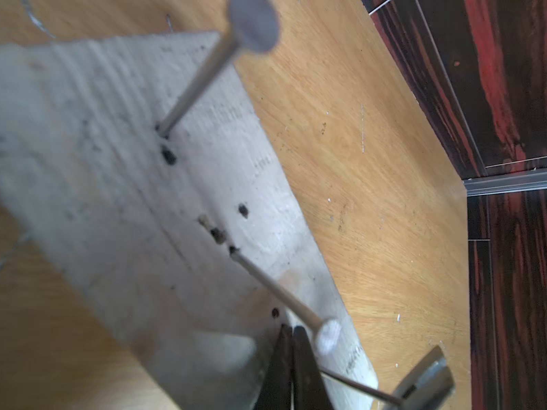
(1) Is the wooden block leftward or rightward of the gripper?
Solution: Left
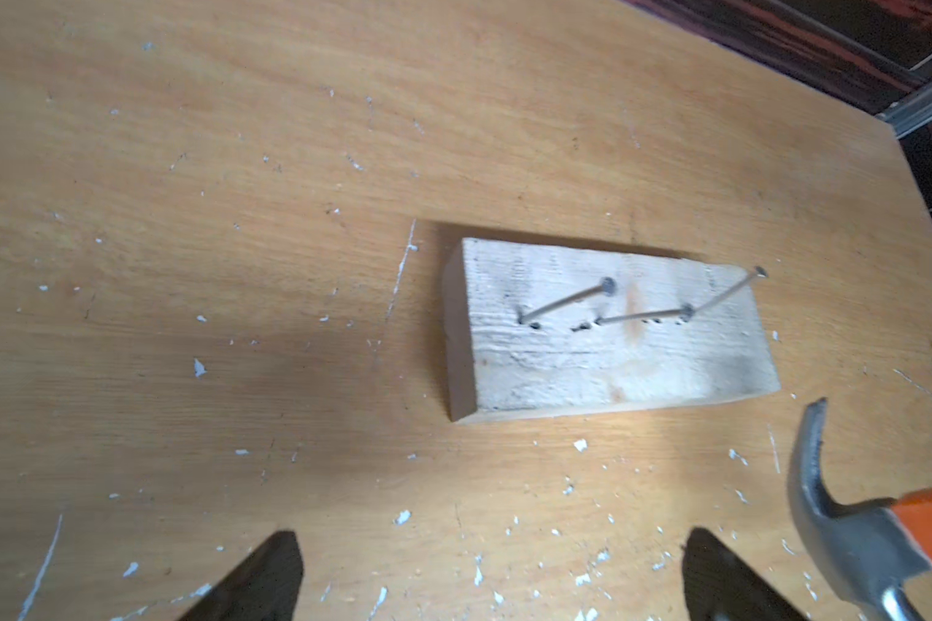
(2) Is the hammer leftward or rightward of the gripper?
Solution: Right
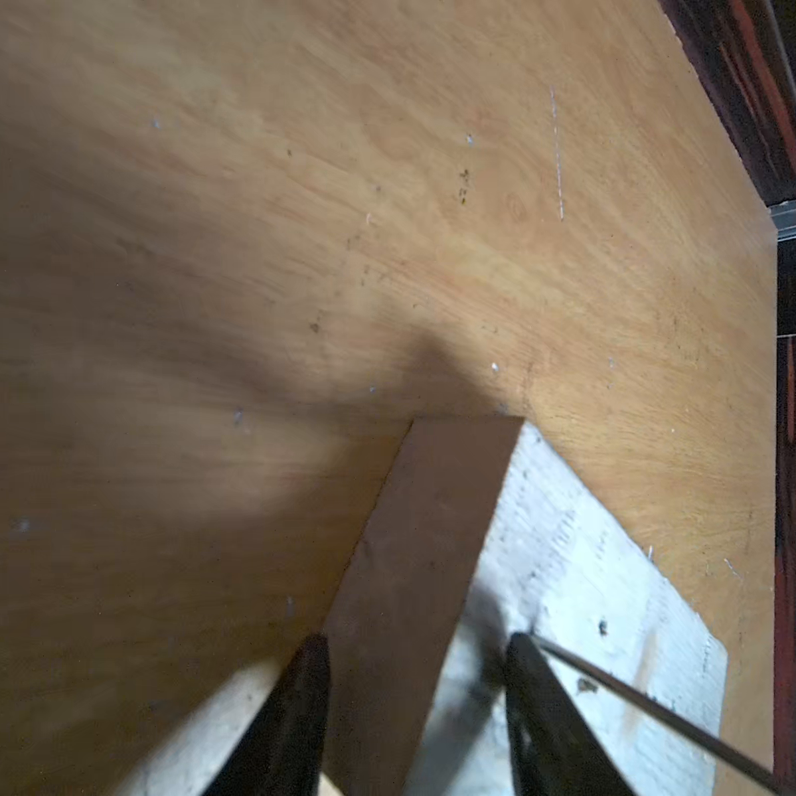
(3) Is the wooden block @ 494,551 leftward or rightward of the gripper?
Solution: Right
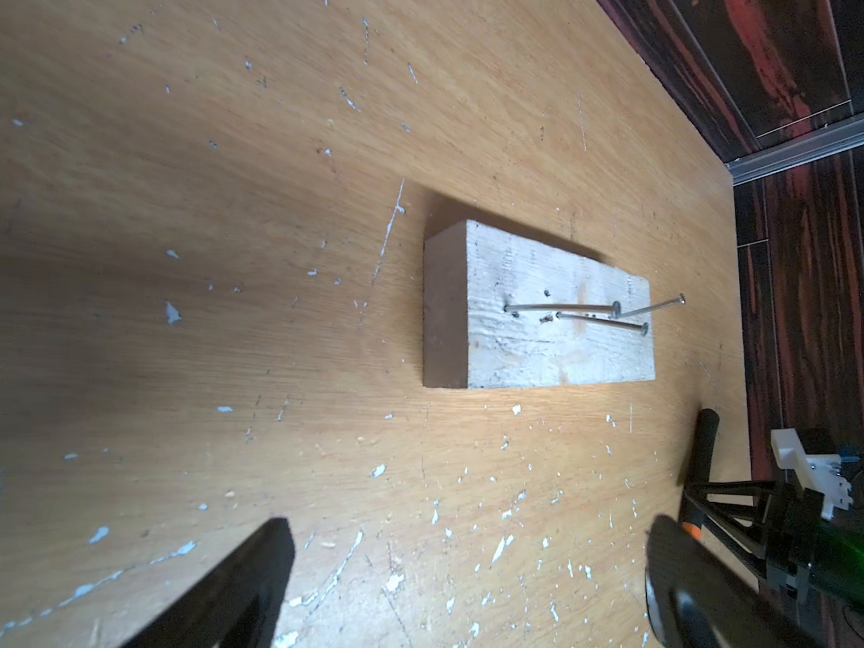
(4) Is the wooden block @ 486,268 leftward or rightward of the gripper?
Solution: Right
